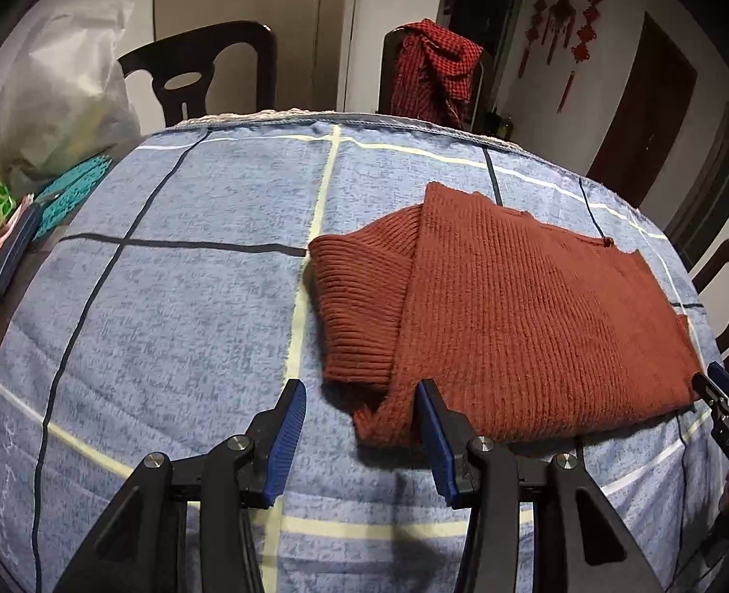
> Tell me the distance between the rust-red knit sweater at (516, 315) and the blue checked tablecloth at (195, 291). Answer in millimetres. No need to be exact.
Somewhere around 191 mm.
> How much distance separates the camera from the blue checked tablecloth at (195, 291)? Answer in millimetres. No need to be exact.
Looks like 159 mm.
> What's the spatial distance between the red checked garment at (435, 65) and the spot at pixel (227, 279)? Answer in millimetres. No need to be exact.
Approximately 938 mm.
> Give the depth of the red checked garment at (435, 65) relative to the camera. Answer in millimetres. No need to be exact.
695 mm, roughly.
